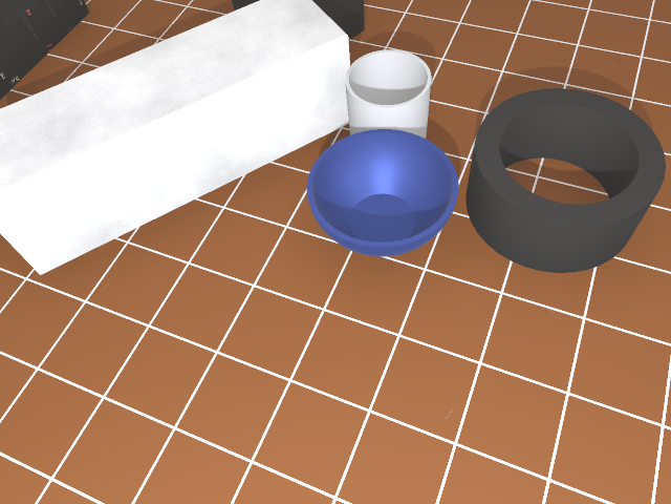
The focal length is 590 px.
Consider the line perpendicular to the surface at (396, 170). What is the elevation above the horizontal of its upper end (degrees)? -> 37°.
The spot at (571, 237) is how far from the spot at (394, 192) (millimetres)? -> 115mm.
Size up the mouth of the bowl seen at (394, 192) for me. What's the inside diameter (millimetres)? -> 82mm.
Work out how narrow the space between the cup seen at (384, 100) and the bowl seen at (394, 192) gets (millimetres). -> 5mm.
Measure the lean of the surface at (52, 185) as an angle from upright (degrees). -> 0°.
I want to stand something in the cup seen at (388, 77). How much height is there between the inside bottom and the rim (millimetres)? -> 48mm.
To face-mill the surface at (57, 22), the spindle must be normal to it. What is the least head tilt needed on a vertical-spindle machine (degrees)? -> 90°.
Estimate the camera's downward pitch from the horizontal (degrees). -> 57°.
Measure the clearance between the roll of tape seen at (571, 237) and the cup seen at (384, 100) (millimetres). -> 40mm.
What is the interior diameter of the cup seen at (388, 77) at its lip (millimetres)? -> 50mm.
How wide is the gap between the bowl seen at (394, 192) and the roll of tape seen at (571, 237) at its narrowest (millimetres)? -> 10mm.
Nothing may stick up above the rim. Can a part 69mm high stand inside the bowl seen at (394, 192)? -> No.
